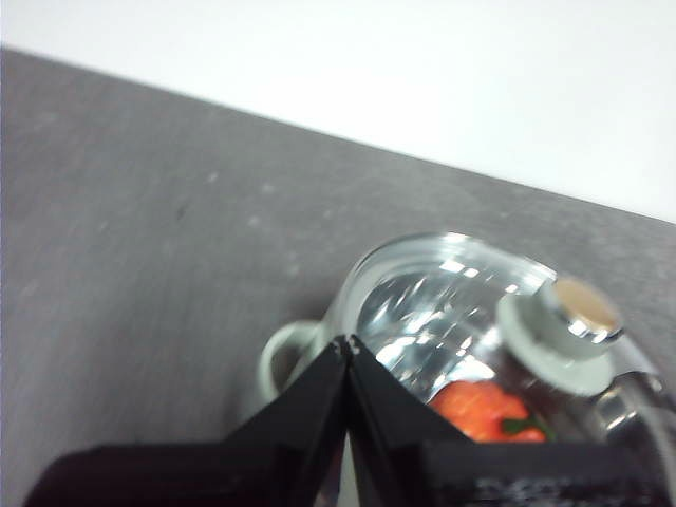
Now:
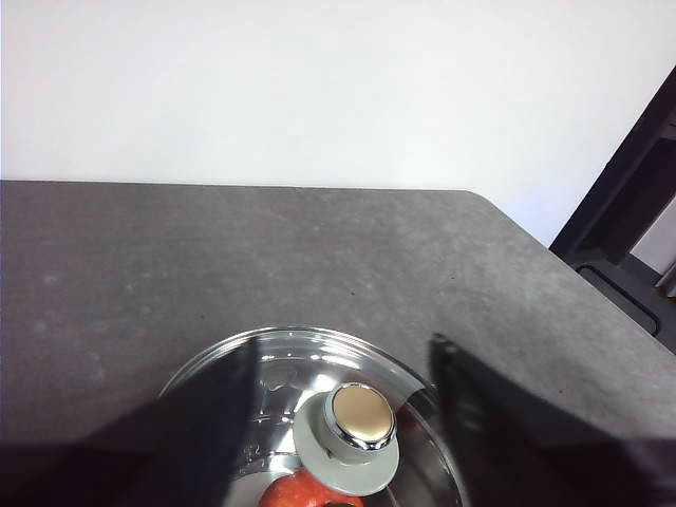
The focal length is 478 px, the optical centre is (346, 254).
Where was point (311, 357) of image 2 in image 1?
[504, 287]
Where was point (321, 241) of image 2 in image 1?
[507, 226]
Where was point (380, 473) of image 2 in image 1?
[591, 377]
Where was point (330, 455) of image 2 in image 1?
[536, 340]
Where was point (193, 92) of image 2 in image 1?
[418, 58]
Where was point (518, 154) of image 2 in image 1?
out of view
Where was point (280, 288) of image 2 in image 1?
hidden
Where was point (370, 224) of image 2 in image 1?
[561, 226]
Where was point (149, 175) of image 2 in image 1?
[358, 134]
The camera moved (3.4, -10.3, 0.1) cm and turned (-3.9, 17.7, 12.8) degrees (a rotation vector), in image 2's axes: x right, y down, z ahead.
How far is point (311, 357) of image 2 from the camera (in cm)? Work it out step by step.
Same point in image 1: (504, 287)
Lens distortion: small
With the camera's turn undone = (504, 287) rotated by (3.9, -17.7, -12.8) degrees = (352, 236)
Shift in y = 236 - 357 = -121 px
Pixels from centre = 236 - 254 = -18 px
Depth = (focal length · move down - pixels from centre · move ahead) / shift = (478 · (-10.3) - (-18) · 0.1) / (-121) = (-4923.4 - (-1.8)) / (-121) = -4921.6 / (-121) = 40.7 cm
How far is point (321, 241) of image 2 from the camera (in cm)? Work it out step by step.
Same point in image 1: (507, 226)
Lens distortion: small
With the camera's turn undone = (507, 226) rotated by (3.9, -17.7, -12.8) degrees = (342, 178)
Shift in y = 178 - 241 = -63 px
Pixels from centre = 178 - 254 = -76 px
Depth = (focal length · move down - pixels from centre · move ahead) / shift = (478 · (-10.3) - (-76) · 0.1) / (-63) = (-4923.4 - (-7.6)) / (-63) = -4915.8 / (-63) = 78.0 cm
